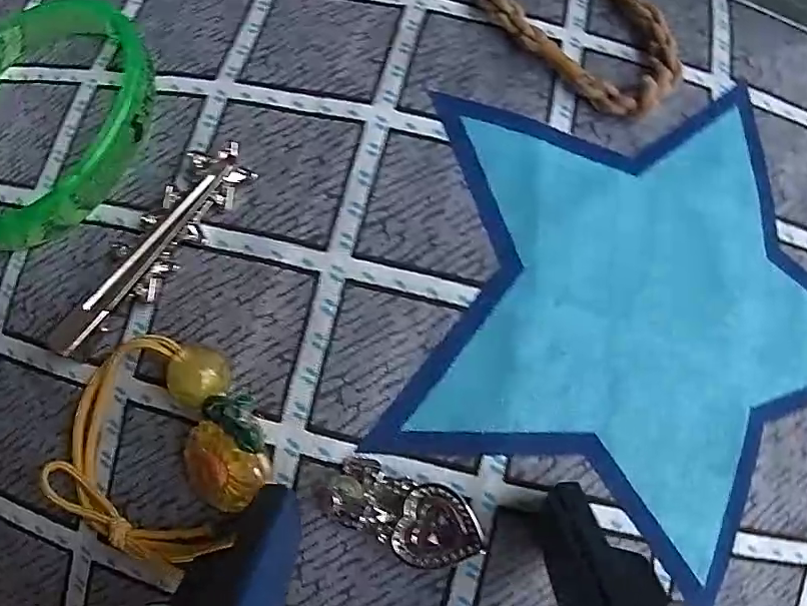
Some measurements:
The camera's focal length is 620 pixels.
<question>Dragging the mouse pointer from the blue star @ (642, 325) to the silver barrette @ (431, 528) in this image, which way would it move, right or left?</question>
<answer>left</answer>
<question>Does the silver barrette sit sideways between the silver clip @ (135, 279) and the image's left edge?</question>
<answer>no</answer>
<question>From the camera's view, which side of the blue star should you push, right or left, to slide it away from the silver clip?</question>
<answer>left</answer>
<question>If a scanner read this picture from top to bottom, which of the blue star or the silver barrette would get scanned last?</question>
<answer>the silver barrette</answer>
